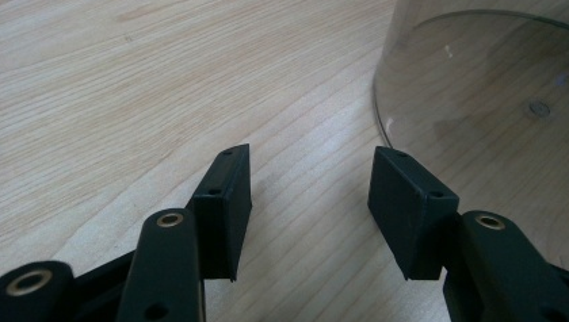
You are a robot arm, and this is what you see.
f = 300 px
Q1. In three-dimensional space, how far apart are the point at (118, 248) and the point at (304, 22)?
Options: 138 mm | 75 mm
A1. 138 mm

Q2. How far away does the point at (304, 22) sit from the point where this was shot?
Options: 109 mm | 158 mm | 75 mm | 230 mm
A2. 158 mm

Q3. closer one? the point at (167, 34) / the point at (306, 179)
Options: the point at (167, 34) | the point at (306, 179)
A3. the point at (306, 179)

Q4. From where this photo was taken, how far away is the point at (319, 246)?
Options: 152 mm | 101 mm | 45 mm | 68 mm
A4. 101 mm

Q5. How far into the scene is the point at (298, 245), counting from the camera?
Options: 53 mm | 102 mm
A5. 102 mm

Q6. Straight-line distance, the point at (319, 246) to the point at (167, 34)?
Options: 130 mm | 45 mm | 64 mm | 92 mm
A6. 130 mm

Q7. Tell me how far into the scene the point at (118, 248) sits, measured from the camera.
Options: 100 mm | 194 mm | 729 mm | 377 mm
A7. 100 mm

